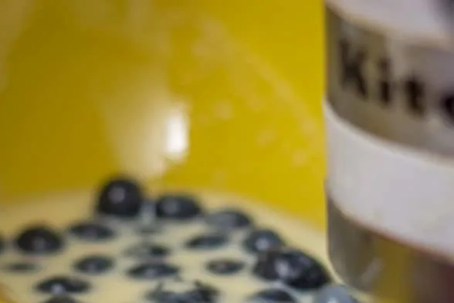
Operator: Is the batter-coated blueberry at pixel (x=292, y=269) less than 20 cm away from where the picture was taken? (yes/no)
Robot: No.
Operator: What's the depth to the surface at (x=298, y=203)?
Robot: Roughly 40.8 cm.
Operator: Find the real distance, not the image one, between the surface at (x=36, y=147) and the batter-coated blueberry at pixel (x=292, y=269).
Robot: Roughly 9.1 cm.
